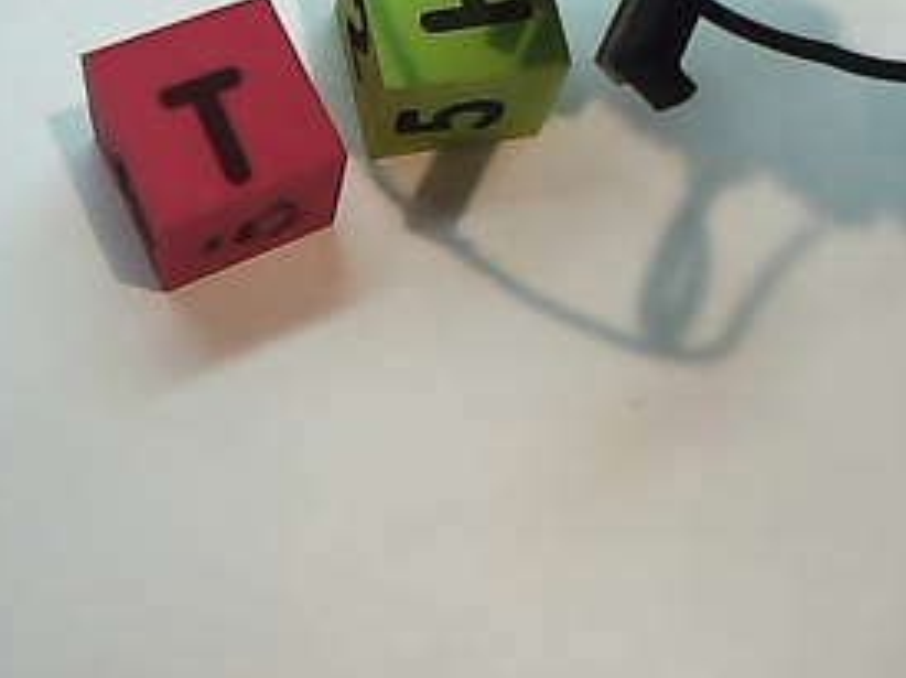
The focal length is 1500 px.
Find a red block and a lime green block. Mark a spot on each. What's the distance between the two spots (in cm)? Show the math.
Red block: at (219, 140), depth ≈ 37.1 cm
Lime green block: at (448, 21), depth ≈ 39.6 cm
Offset in the image plane ≈ 6.4 cm
Depth offset = 39.6 - 37.1 = 2.5 cm
Distance = √(offset in the image plane² + depth offset²) = √(6.4² + 2.5²) = 6.9 cm
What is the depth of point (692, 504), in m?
0.41
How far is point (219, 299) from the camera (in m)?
0.41
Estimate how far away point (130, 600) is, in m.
0.37
